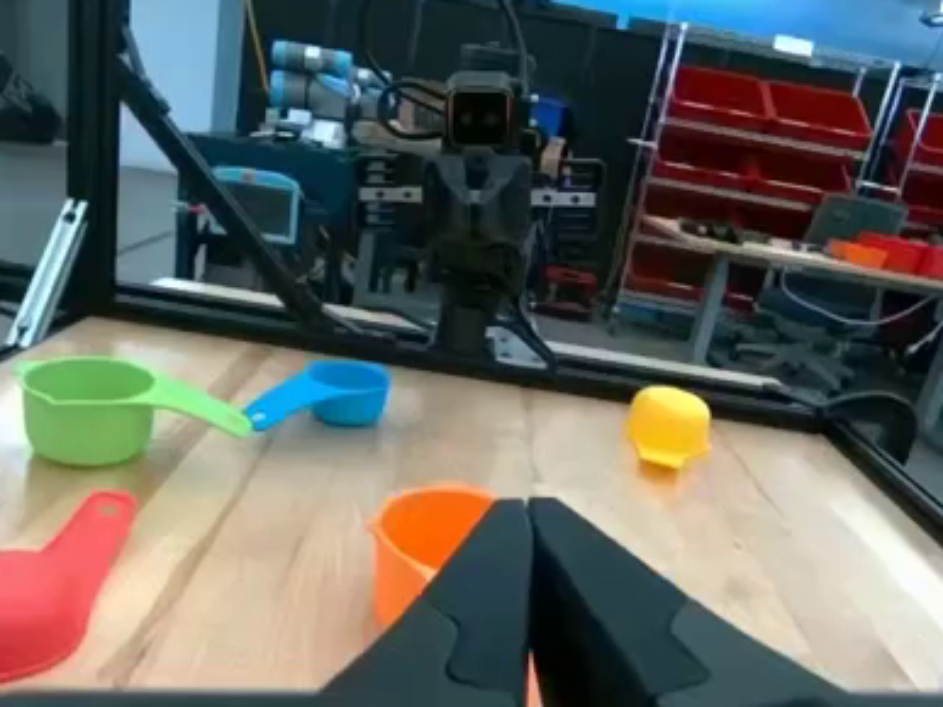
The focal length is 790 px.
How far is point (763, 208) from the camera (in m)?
4.06
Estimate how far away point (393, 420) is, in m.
0.62
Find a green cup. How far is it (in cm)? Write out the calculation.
Pixel: (86, 425)
Edges: (26, 419), (207, 395)
Apparent span = sqrt((207 - 26)^2 + (419 - 395)^2) = 183 px
Actual span ≈ 10.3 cm
Distance = focal length * actual span / apparent span = 790 * 10.3 / 183 = 44.5 cm
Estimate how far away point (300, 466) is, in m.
0.52
